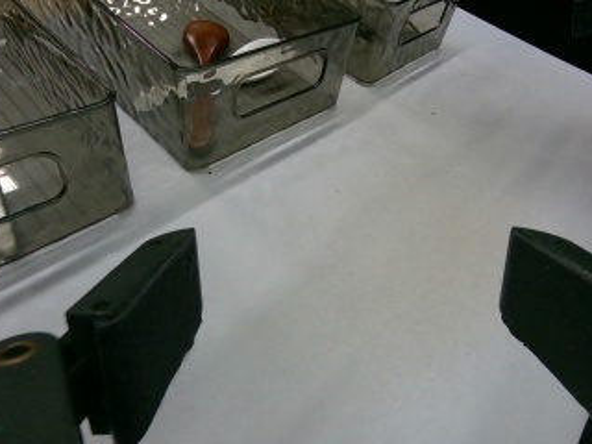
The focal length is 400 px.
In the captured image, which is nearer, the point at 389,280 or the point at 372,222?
the point at 389,280

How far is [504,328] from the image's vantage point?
0.757ft

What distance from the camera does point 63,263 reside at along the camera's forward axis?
22.0 cm

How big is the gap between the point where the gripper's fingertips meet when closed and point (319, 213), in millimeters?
155

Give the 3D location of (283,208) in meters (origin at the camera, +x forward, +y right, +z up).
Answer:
(0.266, -0.008, 0.009)

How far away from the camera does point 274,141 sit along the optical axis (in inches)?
12.02

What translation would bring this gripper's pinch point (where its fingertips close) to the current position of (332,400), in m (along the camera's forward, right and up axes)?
(0.081, 0.001, -0.079)

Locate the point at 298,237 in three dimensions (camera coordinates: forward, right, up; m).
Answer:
(0.253, 0.002, -0.010)

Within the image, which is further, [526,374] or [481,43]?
[481,43]

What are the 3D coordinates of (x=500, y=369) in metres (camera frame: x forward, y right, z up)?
(0.214, 0.113, -0.081)

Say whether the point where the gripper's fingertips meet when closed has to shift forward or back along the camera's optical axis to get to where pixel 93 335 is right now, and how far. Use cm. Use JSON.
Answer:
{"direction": "back", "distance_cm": 4.7}

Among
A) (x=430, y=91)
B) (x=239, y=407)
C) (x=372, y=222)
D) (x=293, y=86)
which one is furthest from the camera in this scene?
(x=430, y=91)

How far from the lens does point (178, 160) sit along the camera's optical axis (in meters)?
0.274

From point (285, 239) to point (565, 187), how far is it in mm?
248

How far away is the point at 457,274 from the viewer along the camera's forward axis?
0.251 meters

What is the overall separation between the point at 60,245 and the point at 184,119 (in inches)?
3.84

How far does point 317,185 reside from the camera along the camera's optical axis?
0.283 m

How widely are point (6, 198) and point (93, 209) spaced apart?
0.053m

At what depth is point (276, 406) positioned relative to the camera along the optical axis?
0.189 metres

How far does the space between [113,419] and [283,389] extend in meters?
0.135

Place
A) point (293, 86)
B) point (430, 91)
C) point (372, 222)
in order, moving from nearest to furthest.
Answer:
point (372, 222) → point (293, 86) → point (430, 91)

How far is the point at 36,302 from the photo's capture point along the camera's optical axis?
0.205 meters

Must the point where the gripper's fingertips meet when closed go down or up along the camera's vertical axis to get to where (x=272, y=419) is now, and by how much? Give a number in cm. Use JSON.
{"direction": "down", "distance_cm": 8.3}

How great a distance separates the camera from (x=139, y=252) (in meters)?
0.089

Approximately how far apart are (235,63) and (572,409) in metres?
0.265

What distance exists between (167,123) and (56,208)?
0.084m

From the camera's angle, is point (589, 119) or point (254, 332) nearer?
point (254, 332)
